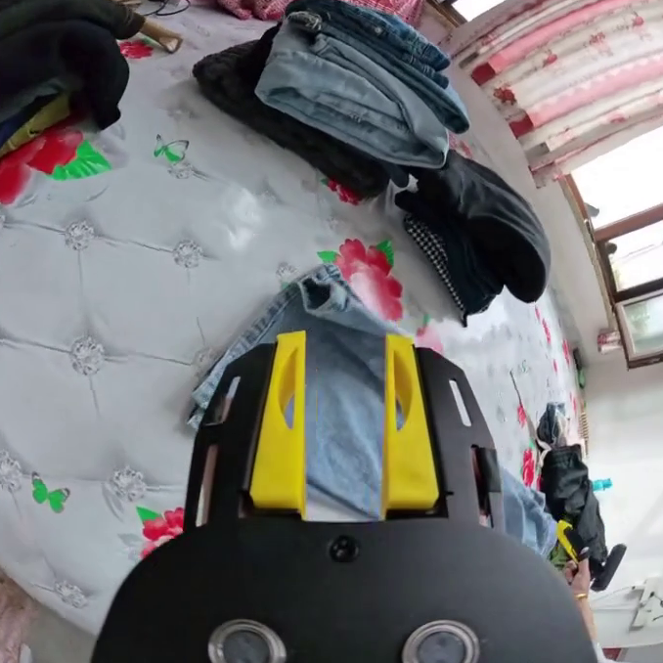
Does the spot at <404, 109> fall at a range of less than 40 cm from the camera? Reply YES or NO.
NO
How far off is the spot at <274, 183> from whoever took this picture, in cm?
65 cm
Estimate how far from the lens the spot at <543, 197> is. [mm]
2048 mm
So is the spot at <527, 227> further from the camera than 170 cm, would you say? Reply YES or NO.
NO
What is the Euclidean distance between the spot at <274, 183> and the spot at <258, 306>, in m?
0.35 m
